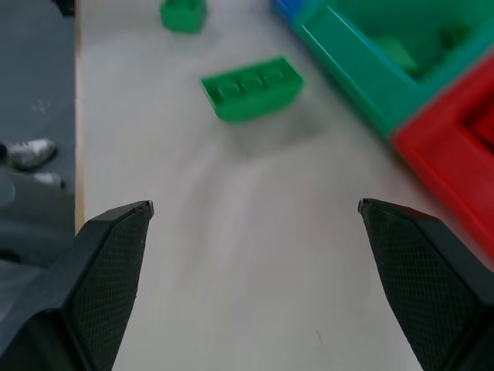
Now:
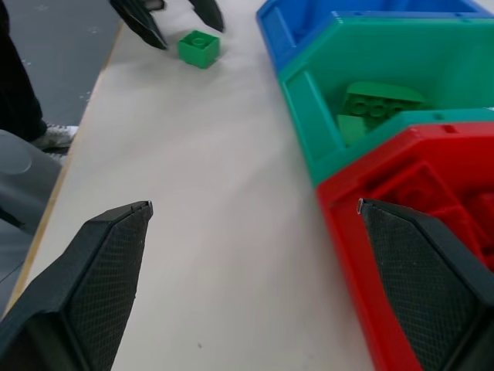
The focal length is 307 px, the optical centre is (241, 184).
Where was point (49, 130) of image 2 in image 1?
[10, 150]
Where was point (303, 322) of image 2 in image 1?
hidden
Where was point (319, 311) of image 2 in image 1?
hidden
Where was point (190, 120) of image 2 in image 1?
[201, 93]
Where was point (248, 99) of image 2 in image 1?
[256, 56]
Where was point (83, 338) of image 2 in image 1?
on the gripper
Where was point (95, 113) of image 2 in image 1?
[89, 109]
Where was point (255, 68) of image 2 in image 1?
[249, 21]
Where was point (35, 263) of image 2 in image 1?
hidden
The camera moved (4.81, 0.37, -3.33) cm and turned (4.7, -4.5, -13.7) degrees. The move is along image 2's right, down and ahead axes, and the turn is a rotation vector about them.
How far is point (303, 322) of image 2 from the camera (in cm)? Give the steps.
Match in image 1: hidden, so can't triangulate
Depth: about 16.7 cm
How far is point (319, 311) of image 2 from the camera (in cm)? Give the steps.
Match in image 1: hidden, so can't triangulate
Depth: about 17.1 cm
